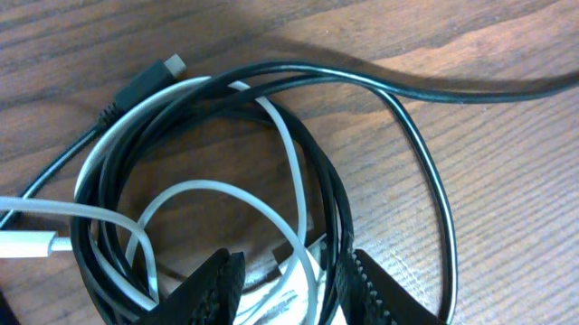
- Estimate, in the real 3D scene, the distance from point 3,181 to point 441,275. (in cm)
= 17.5
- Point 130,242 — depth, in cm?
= 10.5
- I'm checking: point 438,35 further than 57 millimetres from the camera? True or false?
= true
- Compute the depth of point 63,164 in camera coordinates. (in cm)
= 10.5
